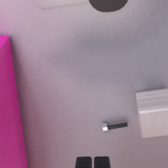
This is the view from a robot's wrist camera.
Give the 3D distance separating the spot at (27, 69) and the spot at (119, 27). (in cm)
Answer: 6.9 centimetres.
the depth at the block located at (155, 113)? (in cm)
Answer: 16.8 centimetres.
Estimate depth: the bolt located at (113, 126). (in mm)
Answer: 202 millimetres.
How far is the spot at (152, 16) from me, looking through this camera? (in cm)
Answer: 15.6 centimetres.
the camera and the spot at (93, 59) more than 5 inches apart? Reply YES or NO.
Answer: YES.
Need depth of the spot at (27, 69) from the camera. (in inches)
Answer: 7.2 inches.
